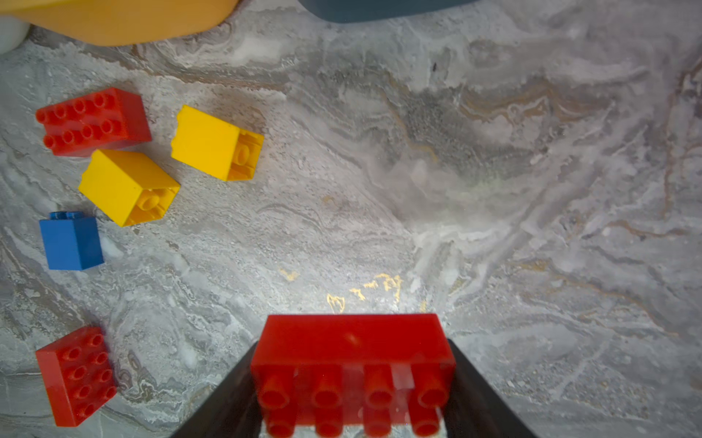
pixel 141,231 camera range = 7.9 in
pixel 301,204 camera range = 7.1 in
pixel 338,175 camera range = 6.8 in
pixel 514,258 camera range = 6.6 in
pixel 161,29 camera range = 6.0 in
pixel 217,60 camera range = 6.8 in
